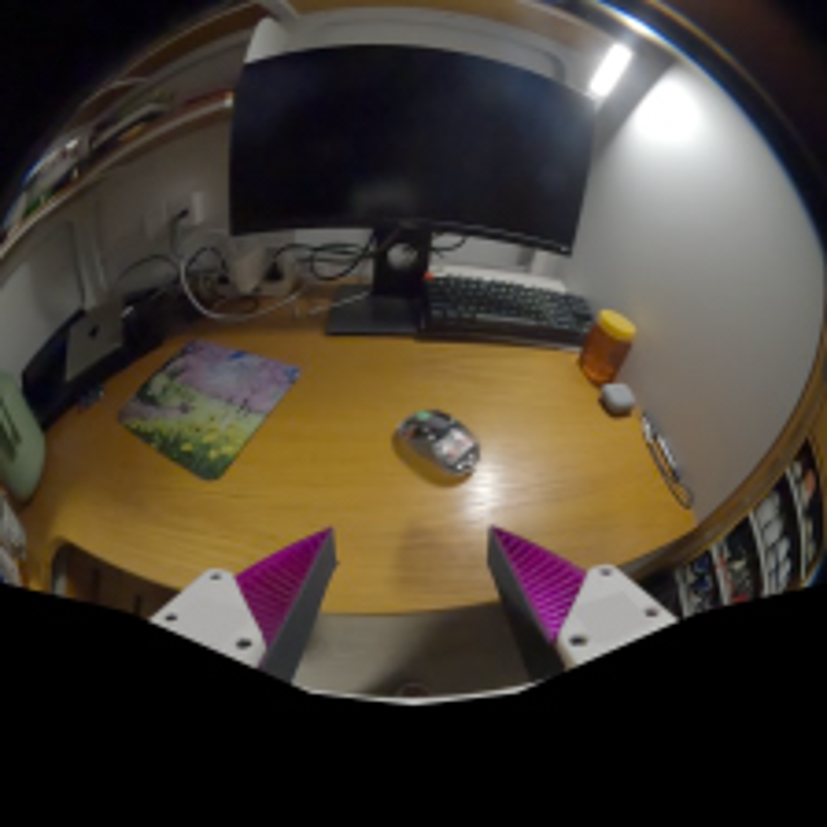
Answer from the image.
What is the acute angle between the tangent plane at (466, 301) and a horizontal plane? about 13°
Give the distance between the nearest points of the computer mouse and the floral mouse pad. about 17 cm
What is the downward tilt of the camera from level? about 46°
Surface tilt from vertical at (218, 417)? about 89°
